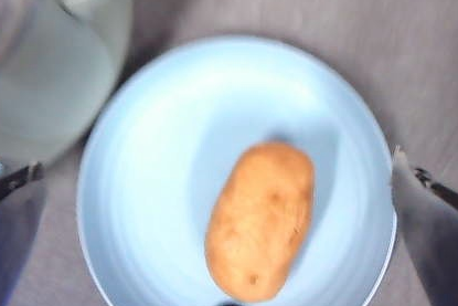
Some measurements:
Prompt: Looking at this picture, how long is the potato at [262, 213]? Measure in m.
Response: 0.091 m

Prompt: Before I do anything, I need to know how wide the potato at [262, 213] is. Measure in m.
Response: 0.052 m

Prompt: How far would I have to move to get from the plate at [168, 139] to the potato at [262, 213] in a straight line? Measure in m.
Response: 0.099 m

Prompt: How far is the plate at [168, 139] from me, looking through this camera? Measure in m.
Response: 0.347 m

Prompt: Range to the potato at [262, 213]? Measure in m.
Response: 0.276 m

